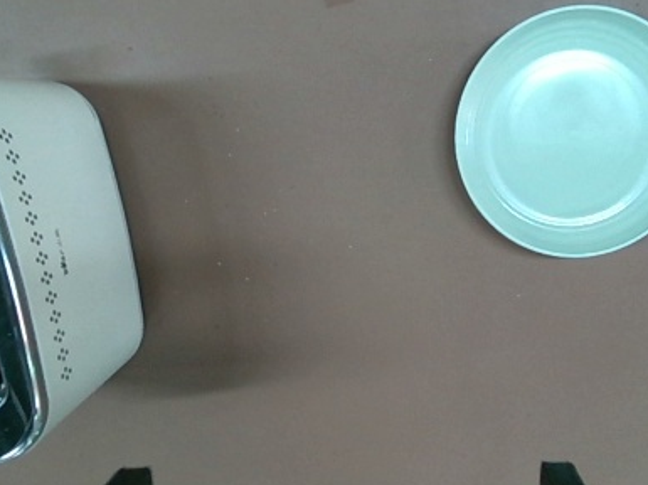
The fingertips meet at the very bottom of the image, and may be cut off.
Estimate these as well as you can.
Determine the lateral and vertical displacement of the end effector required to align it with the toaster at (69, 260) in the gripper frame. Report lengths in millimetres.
Left 212 mm, up 19 mm
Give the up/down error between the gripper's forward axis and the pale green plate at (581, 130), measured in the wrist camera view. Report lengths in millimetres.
Up 113 mm
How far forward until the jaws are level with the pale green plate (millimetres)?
About 379 mm
